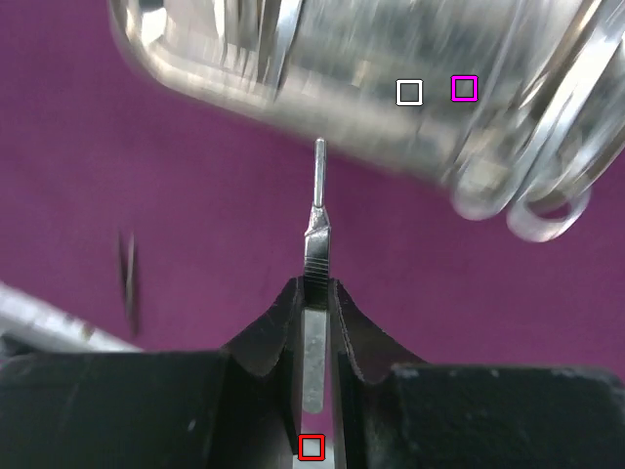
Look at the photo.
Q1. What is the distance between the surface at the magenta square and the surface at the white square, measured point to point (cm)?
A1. Straight-line distance, the surface at the magenta square to the surface at the white square: 2.4 cm.

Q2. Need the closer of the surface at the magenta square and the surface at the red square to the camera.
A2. Of the surface at the magenta square and the surface at the red square, the camera is closer to the surface at the magenta square.

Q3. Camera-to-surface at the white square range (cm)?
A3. The range from the camera to the surface at the white square is 17.8 cm.

